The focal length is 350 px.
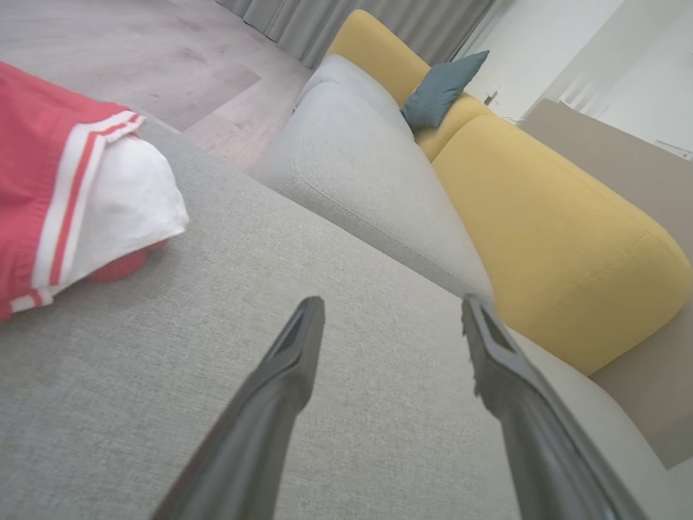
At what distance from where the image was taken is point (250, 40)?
278.2cm

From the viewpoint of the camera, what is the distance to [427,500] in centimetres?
22.9

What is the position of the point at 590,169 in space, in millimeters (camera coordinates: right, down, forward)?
(891, -335, 1192)

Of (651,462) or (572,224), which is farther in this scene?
(572,224)

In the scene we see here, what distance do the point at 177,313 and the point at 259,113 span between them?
1.706m

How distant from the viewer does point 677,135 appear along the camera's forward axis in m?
1.215

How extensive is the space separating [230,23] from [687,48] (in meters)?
2.912

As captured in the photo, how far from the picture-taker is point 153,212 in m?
0.229

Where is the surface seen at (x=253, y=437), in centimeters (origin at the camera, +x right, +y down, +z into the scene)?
(-1.7, 3.2, 6.4)

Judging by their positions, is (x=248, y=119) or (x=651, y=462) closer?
(x=651, y=462)

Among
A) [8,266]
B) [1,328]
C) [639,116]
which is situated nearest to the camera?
[8,266]

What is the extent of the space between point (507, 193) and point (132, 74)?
1.304m

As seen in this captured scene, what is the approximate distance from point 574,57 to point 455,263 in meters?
1.580

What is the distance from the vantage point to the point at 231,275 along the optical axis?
0.286 meters

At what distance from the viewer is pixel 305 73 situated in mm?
3150

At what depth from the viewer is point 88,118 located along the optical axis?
0.226 metres

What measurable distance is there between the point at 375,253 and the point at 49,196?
0.359 metres

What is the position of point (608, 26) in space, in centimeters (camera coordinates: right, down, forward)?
(122.2, -110.6, 151.2)

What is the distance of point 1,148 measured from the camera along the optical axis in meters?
0.161

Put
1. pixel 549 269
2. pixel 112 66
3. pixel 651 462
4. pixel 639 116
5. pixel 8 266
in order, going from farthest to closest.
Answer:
1. pixel 639 116
2. pixel 112 66
3. pixel 549 269
4. pixel 651 462
5. pixel 8 266

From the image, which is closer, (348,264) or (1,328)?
(1,328)

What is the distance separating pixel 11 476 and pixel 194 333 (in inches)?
4.07

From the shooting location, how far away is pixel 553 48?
71.00 inches
